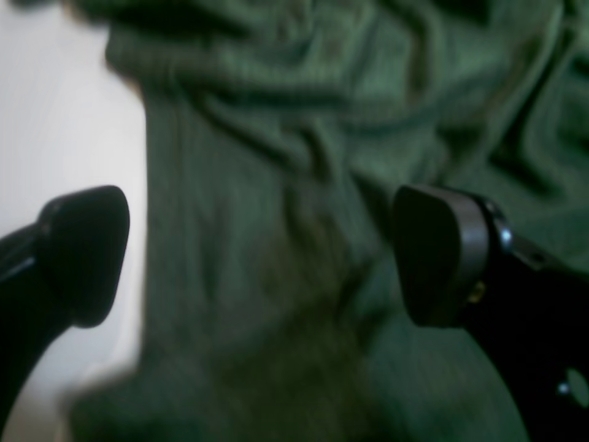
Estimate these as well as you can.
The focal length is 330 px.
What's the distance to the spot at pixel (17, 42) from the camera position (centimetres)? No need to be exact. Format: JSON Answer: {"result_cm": 17}
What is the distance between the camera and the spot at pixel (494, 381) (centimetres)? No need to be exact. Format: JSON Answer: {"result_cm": 13}
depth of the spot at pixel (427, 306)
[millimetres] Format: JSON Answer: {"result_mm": 78}
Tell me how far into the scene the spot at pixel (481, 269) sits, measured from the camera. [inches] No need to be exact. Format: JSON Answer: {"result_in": 3}
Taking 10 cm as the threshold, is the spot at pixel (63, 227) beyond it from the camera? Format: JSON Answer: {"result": false}
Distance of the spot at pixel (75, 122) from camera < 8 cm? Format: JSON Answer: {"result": false}
